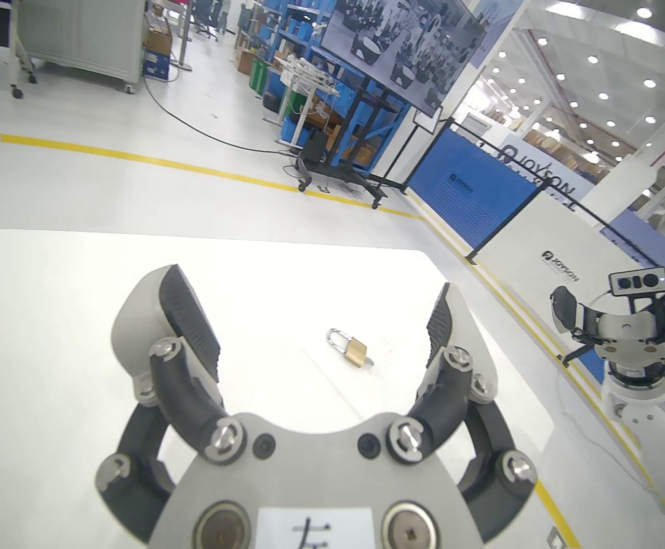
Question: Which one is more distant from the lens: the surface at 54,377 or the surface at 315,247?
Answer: surface at 315,247

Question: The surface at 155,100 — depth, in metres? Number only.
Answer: 2.34

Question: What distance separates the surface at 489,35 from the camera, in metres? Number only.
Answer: 2.45

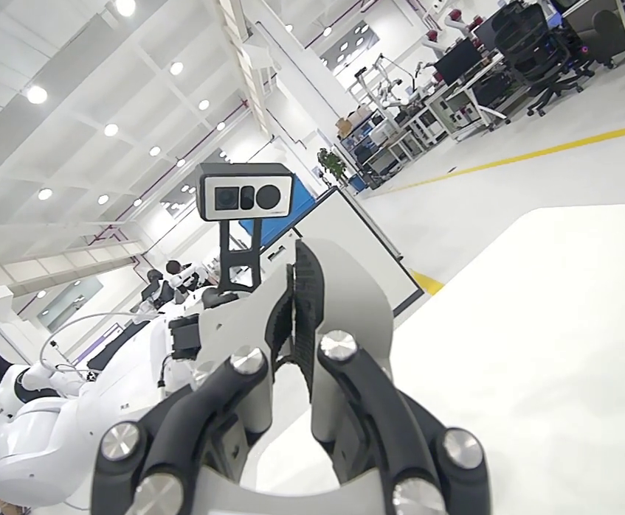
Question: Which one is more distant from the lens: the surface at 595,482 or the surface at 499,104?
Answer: surface at 499,104

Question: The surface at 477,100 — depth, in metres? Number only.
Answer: 4.98

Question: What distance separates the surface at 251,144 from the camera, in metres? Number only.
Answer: 6.46

